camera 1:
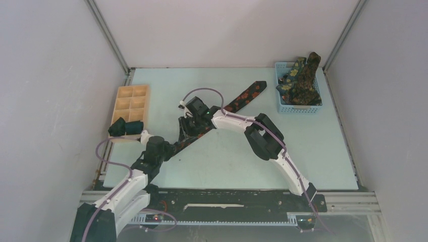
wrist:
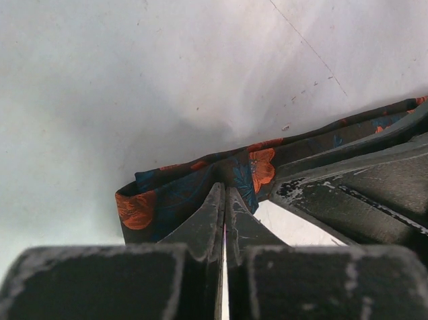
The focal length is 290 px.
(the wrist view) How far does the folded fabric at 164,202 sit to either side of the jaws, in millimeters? left: 28 mm
